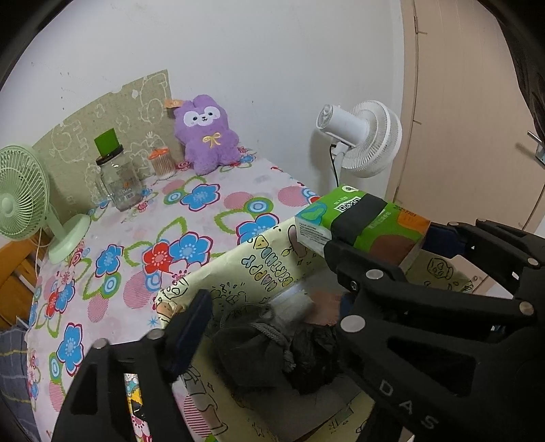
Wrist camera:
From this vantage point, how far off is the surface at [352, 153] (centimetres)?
62.2 cm
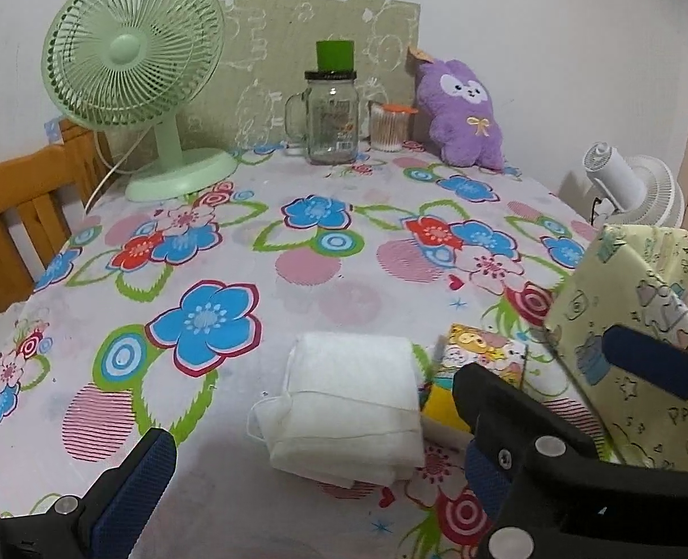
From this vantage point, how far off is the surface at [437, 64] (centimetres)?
51.5 cm
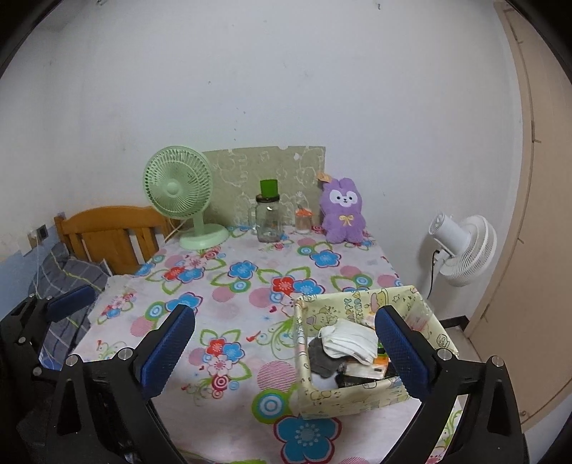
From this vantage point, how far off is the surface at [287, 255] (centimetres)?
60.5 cm
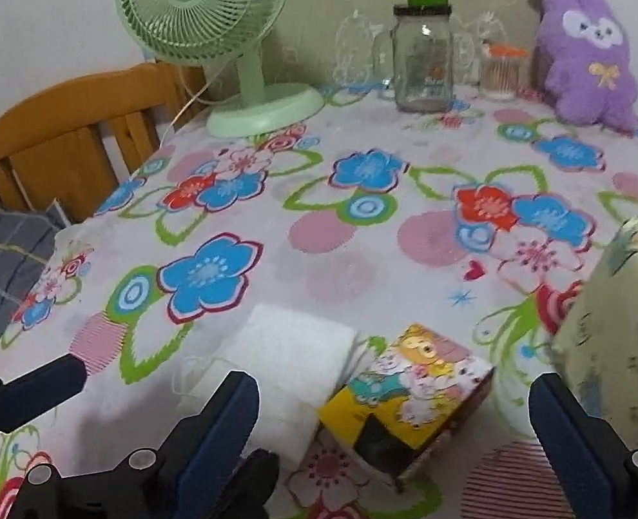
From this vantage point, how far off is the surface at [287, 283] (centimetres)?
27.0 cm
